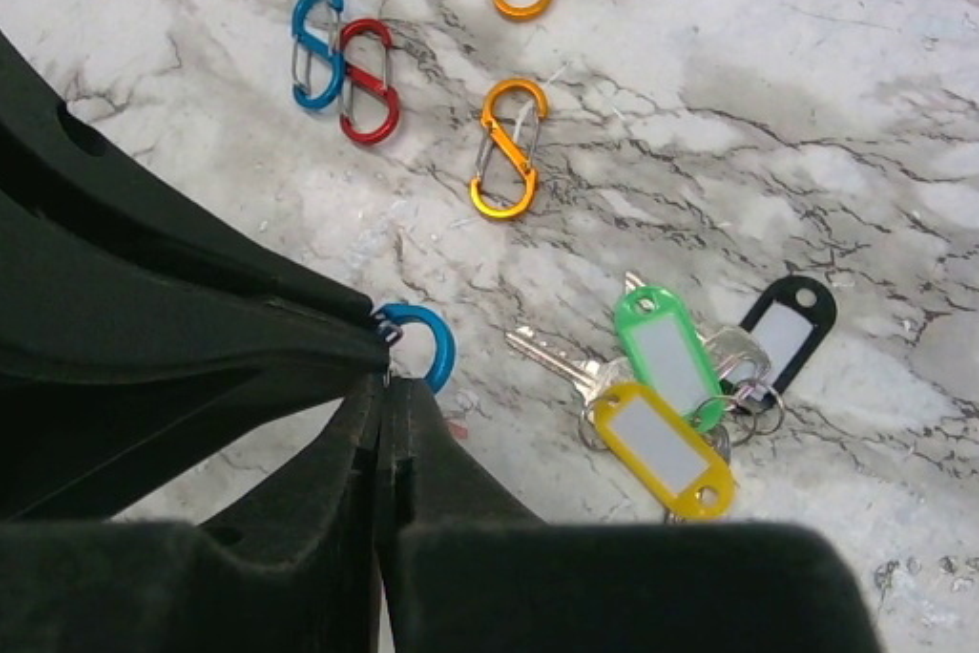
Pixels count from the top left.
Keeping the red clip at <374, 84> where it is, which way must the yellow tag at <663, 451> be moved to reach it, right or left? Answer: Left.
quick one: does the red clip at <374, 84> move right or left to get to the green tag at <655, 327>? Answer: Right.
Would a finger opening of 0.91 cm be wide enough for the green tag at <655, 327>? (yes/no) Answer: No.
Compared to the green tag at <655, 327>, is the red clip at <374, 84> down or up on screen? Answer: Up.
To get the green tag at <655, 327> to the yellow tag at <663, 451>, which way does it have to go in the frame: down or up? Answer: Down.
